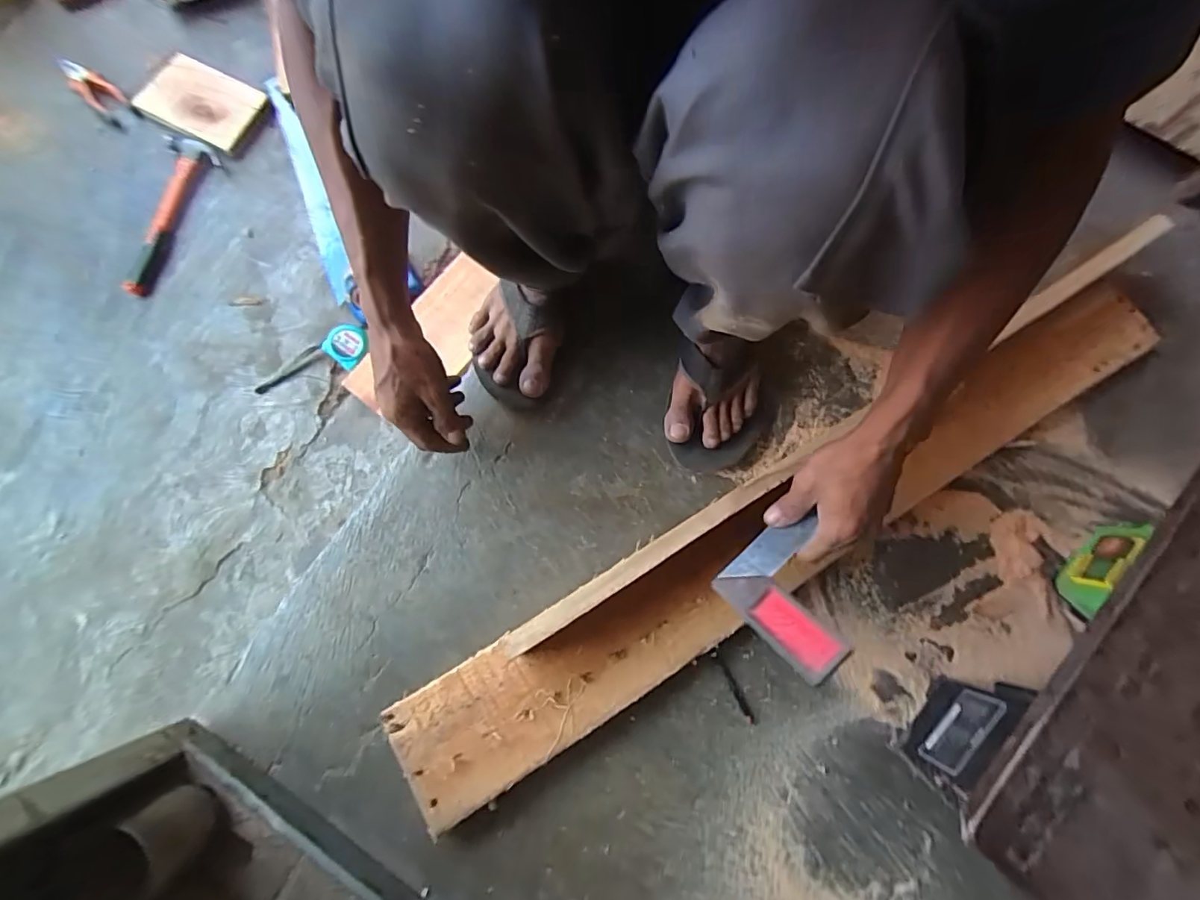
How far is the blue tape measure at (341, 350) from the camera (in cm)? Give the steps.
Edges: (361, 327), (332, 359)
Real size ≈ 6.4 cm
Size in the image = √((361 - 332)² + (359 - 327)²) = 43 px
Focal length ≈ 510 px
Depth = focal length · real size / size in the image = 510 · 6.4 / 43 = 75.9 cm
